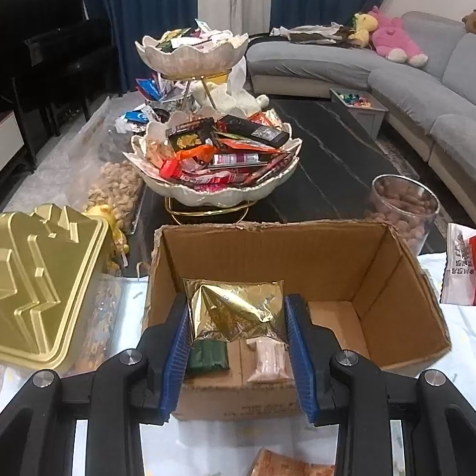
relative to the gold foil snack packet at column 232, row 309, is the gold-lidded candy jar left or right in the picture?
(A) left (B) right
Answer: A
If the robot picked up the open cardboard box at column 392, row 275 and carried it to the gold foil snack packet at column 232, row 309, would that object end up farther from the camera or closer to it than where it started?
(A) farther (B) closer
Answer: B
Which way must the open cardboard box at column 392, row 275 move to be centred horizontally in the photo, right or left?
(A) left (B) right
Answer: A
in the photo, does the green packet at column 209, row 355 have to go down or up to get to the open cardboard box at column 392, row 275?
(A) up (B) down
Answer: A
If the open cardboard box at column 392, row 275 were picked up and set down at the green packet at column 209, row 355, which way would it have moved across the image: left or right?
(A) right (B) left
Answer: B
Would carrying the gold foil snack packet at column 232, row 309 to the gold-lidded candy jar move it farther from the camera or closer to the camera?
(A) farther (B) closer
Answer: A
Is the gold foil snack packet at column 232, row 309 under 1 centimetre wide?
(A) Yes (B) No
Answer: B
